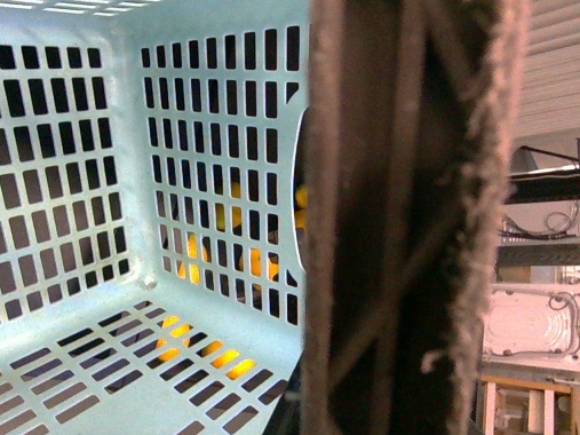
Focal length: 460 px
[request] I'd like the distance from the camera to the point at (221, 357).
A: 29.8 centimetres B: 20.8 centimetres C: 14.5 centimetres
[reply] A
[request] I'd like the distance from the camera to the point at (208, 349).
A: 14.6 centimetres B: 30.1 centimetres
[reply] B
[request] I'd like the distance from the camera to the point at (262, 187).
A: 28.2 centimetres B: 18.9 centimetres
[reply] A
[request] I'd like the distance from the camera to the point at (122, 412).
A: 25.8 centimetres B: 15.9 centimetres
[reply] A
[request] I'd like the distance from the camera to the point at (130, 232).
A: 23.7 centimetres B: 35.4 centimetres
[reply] B
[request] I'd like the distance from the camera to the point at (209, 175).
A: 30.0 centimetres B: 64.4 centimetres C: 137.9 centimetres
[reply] A
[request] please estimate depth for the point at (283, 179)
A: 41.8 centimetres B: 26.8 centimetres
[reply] B
